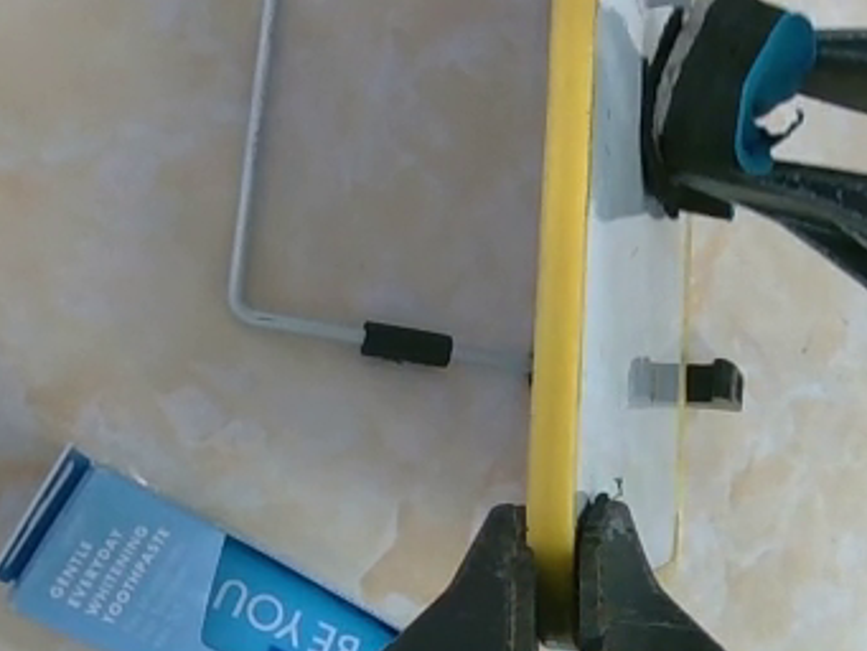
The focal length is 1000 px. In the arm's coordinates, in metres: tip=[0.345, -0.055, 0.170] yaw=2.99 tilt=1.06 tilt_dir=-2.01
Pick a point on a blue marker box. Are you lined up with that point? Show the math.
Blue marker box: pixel (130, 575)
Spot straight below the gripper: (331, 528)
Gap right in the image ≈ -0.055 m
Gap up in the image ≈ -0.011 m
Image right, in the arm's axes = (cos(yaw), sin(yaw)) = (cos(2.99), sin(2.99)) = (-0.989, 0.151)
Image up, in the arm's axes = (-sin(yaw), cos(yaw)) = (-0.151, -0.989)
Move = gap right × image right + gap up × image up = -0.055 × (-0.989, 0.151) + (-0.011) × (-0.151, -0.989) = (0.056, 0.003) m
Target = tip + move = (0.345, -0.055) + (0.056, 0.003) = (0.401, -0.052) m
Distance to move = √(0.056² + 0.003²) = 0.056 m
Lined up (within 0.02 m)? 0.056 ≥ 0.02, so no
